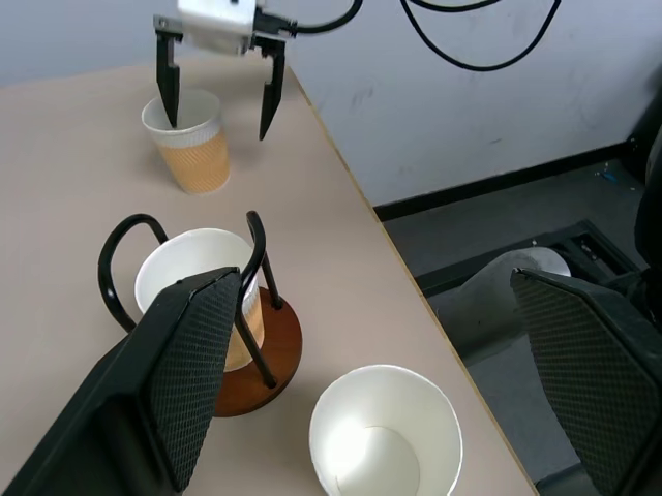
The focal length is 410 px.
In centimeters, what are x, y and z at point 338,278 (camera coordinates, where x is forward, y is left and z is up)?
(34.9, -0.6, -2.4)

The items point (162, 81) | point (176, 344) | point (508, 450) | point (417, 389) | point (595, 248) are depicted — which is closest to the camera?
point (176, 344)

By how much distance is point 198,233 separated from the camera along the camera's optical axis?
0.262 metres

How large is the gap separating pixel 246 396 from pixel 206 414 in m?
0.206

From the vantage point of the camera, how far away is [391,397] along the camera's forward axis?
0.235m

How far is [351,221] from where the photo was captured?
1.278ft

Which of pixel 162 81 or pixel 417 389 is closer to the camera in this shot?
pixel 417 389

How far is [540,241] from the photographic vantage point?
3.959 ft

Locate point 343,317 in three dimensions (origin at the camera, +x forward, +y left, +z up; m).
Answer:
(0.326, -0.010, -0.054)

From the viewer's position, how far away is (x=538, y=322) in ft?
0.301

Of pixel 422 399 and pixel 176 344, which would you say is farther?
pixel 422 399

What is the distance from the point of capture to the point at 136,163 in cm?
44.4

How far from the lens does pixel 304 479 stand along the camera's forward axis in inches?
10.09

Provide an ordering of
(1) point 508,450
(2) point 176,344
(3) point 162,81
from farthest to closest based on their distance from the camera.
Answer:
(3) point 162,81, (1) point 508,450, (2) point 176,344

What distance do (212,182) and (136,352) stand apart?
363 millimetres

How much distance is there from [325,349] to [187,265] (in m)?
0.119

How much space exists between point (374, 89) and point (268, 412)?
0.842m

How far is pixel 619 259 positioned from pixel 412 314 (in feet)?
3.549

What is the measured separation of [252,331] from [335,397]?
6.8 centimetres

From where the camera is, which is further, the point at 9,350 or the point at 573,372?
the point at 9,350

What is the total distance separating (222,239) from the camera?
0.860ft

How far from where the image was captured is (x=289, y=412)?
28.0 centimetres

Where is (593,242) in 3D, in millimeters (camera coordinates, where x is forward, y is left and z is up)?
(1165, -756, 24)
